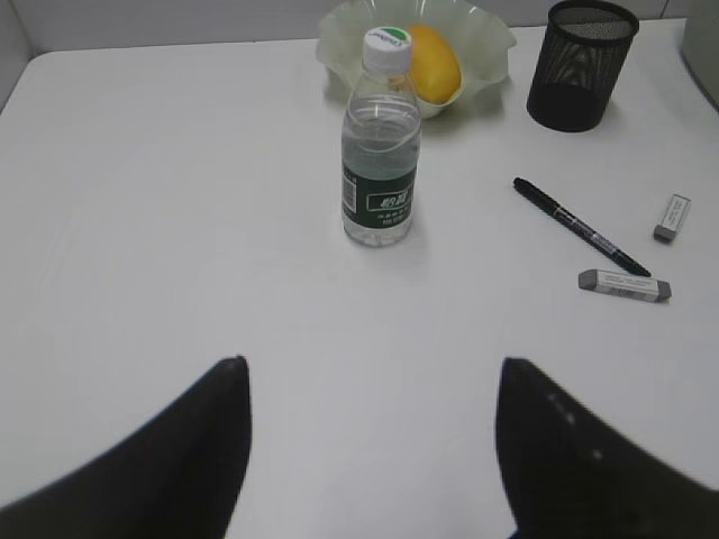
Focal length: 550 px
What's the z-distance of the spot at 324,204 from the camera, in inches? Round it. approx. 19 inches
What's the depth to the spot at 411,493, in inches? Round it. approx. 13 inches
the camera and the spot at 148,168 less than 30 inches apart? yes
Is it the case that the spot at 667,87 lies farther from the camera than the spot at 552,455? yes
What distance separates the spot at 411,16 from the camera, in inches? Round it. approx. 25 inches
